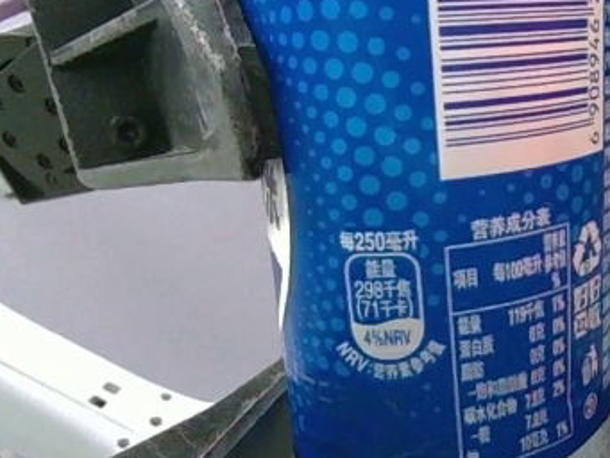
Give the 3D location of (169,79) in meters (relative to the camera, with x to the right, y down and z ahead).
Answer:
(-0.022, -0.025, 0.145)

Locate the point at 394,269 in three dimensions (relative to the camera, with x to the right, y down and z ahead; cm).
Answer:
(1.1, 0.5, 9.5)

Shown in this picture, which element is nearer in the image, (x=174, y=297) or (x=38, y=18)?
(x=38, y=18)

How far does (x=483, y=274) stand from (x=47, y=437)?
37.2 centimetres

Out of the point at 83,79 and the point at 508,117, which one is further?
the point at 83,79

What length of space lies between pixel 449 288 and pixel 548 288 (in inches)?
0.53

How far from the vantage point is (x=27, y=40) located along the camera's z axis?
27.3 cm

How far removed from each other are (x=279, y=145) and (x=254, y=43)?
1.2 cm

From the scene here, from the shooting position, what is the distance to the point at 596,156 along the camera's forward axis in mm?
97

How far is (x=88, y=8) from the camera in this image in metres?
0.152

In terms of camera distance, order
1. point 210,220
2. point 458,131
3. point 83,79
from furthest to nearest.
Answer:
point 210,220, point 83,79, point 458,131

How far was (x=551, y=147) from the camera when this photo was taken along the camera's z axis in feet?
0.303

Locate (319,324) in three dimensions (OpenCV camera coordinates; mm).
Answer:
(2, 13, 104)

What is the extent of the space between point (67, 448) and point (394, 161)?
1.210ft

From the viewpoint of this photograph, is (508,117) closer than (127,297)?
Yes

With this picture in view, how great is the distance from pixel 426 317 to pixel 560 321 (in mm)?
19

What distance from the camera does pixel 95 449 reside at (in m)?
0.410

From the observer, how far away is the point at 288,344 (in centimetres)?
11.4

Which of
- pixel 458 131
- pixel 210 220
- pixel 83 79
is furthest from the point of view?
pixel 210 220

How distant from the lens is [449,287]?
95 millimetres

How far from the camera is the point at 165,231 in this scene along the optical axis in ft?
2.219

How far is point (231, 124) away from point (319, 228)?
1.6cm

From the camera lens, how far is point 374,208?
0.308ft
